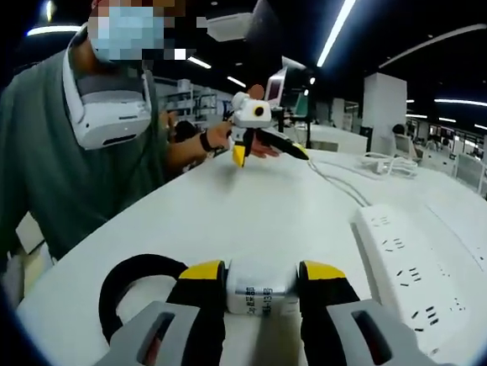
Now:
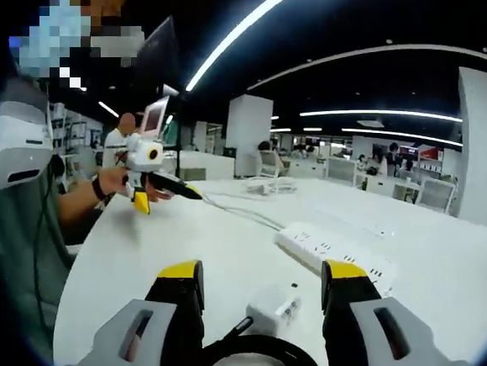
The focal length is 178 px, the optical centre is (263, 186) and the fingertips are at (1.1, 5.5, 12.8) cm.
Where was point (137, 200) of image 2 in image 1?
[234, 152]
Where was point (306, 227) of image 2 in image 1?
[392, 212]
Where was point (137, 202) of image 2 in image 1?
[234, 154]
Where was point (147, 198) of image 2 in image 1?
[246, 152]
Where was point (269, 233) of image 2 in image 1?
[351, 207]
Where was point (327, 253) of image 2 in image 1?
[393, 253]
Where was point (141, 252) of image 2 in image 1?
[227, 199]
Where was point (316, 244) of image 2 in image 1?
[388, 237]
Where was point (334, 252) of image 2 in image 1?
[402, 256]
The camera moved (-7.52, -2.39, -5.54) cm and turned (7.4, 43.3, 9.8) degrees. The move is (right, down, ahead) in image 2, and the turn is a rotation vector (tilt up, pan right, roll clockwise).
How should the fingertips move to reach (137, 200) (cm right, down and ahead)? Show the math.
Same point in image 1: (234, 152)
Lens distortion: too large to triangulate
Depth ≈ 24.9 cm
Right of the camera ≈ -21.8 cm
Down from the camera ≈ 2.4 cm
Offset = (right, down, depth) - fingertips = (-21.8, 2.4, 24.9) - (1.1, 5.5, 12.8) = (-22.9, -3.1, 12.1) cm
Between the fingers? no
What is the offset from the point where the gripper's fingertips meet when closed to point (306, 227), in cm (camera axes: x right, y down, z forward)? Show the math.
Same point in image 1: (392, 212)
Lens distortion: too large to triangulate
Depth ≈ 31.7 cm
Right of the camera ≈ 7.8 cm
Down from the camera ≈ 7.5 cm
Offset = (right, down, depth) - fingertips = (7.8, 7.5, 31.7) - (1.1, 5.5, 12.8) = (6.7, 2.0, 18.9) cm
Between the fingers? no
